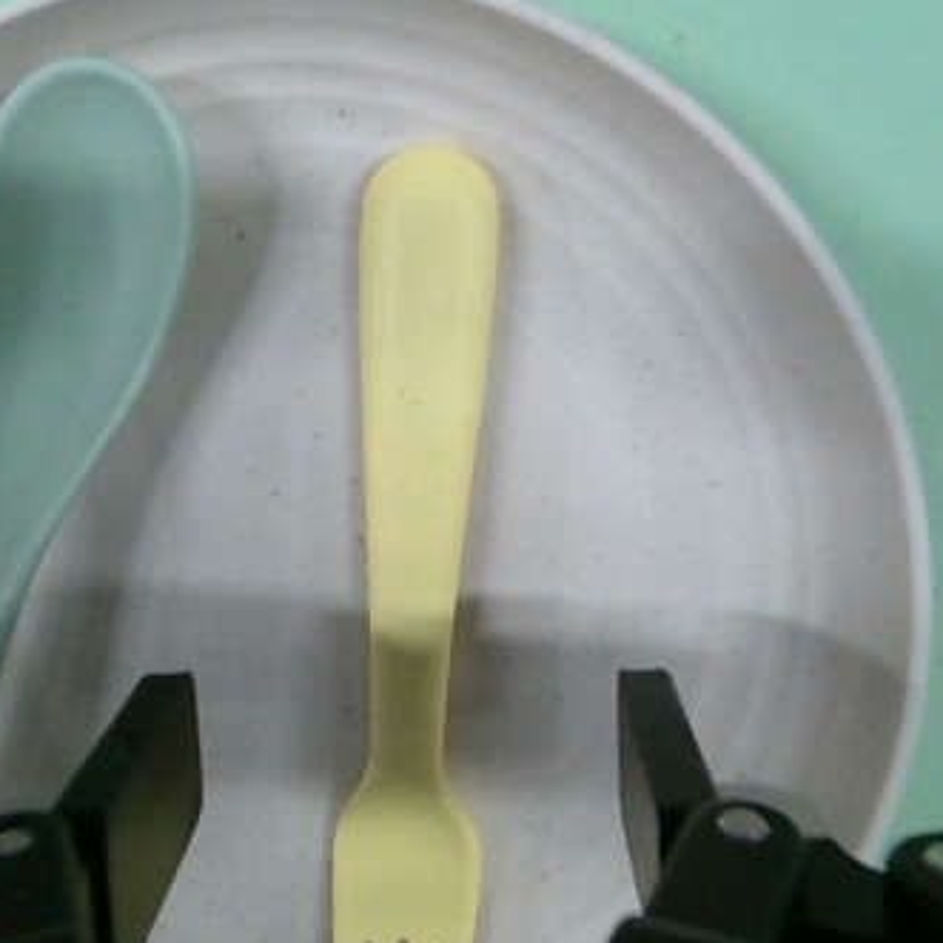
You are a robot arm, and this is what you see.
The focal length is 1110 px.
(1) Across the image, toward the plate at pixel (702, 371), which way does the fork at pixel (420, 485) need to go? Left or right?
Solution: Right
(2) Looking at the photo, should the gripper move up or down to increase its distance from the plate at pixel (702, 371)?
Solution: Down
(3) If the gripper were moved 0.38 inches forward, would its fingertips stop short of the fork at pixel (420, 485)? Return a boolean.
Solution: True
